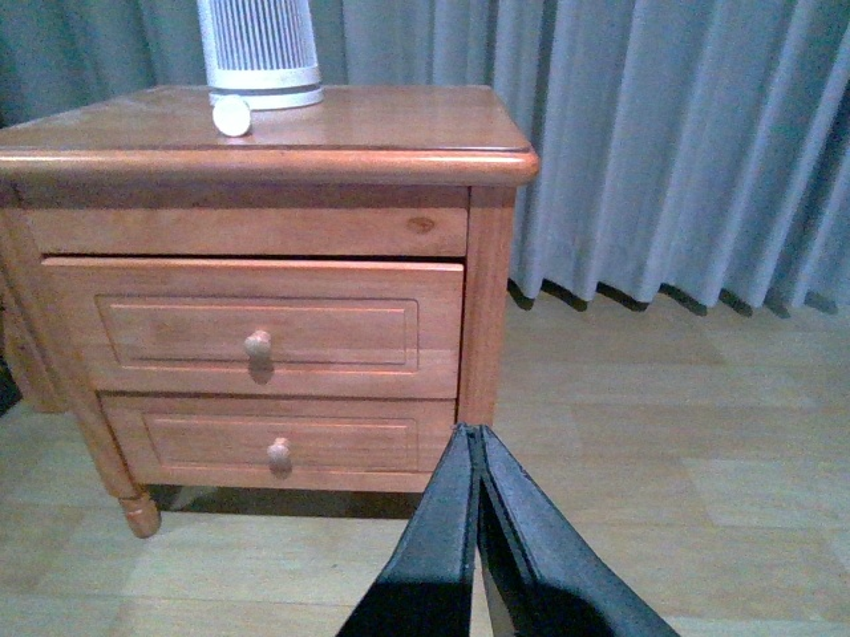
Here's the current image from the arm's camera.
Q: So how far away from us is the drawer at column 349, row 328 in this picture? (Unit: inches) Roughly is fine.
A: 20 in
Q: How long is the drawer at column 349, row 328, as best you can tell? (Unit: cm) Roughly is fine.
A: 39 cm
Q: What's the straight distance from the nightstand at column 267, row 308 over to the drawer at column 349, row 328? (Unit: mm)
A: 79 mm
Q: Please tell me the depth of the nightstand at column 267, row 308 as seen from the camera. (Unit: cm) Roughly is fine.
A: 50 cm
